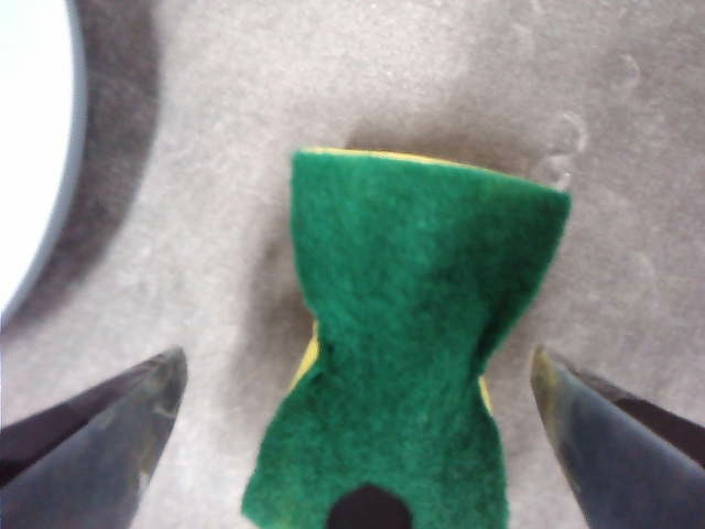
**Question:** Given 8 cm, is the point at (347,256) nearer the camera than that? True or false?
**Answer:** false

**Question:** Work out which of the point at (252,492) and the point at (185,180) is closer to the camera.
**Answer:** the point at (252,492)

**Question:** Estimate depth: the point at (530,57).
**Answer:** 14.9 cm

**Question:** Say the depth of the point at (45,165).
**Answer:** 14.5 cm

**Question:** Where along the depth axis is the point at (191,49), counting from the camera?
**Answer:** 15.9 cm

